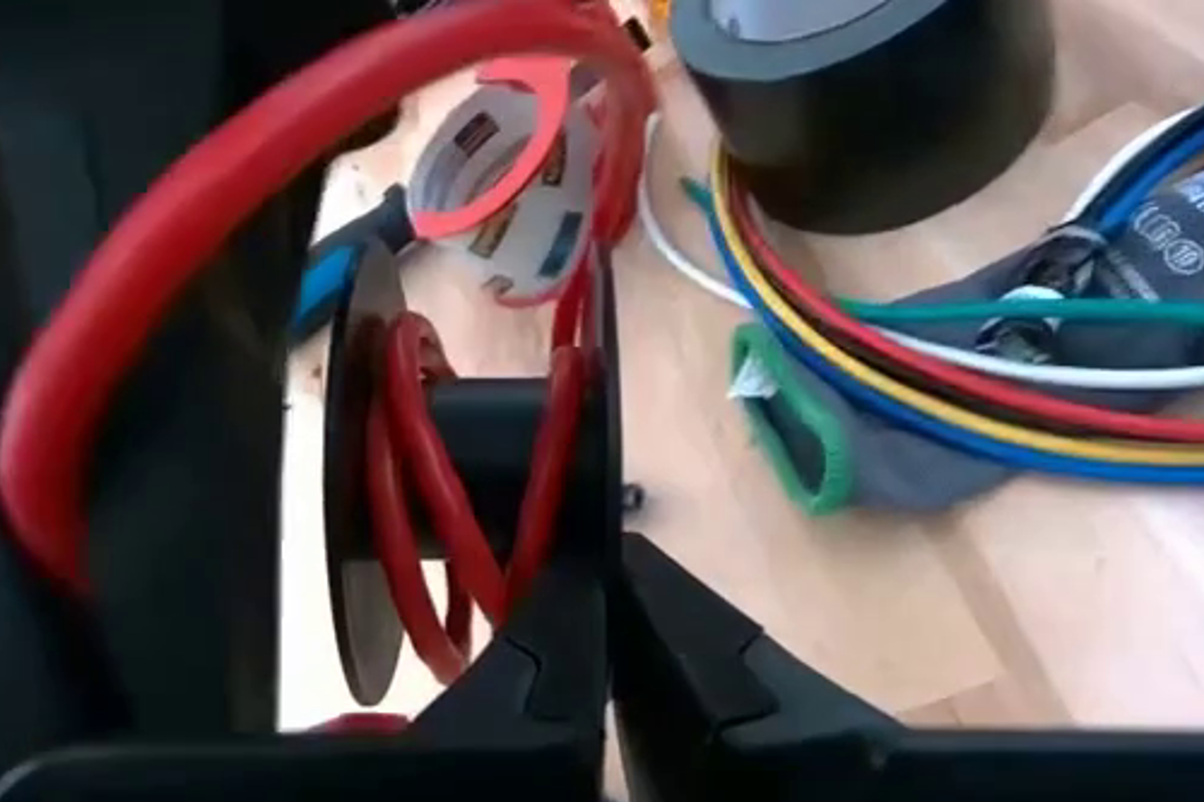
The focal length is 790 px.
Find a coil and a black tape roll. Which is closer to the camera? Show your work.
Coil: pixel (485, 492), depth ≈ 11.2 cm
Black tape roll: pixel (870, 97), depth ≈ 21.7 cm
Depths: 11.2 < 21.7
Answer: coil
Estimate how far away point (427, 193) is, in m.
0.34
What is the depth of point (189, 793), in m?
0.04
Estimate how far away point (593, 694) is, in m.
0.06
